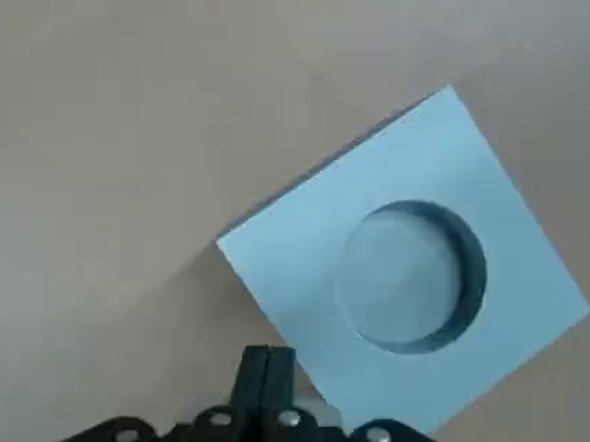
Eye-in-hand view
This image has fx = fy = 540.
- Guess how far the spot at [253, 164] is from the lens. [cm] Leave out the unit.
= 24.5
- Check whether the distance from the camera to the spot at [45, 161] is below 10 centimeters.
= No.
- What depth would a depth sensor at the camera report for the spot at [311, 24] (cm)? Leave out the unit.
= 24.3
- depth of the spot at [171, 234]
[cm] Leave out the unit.
= 24.4
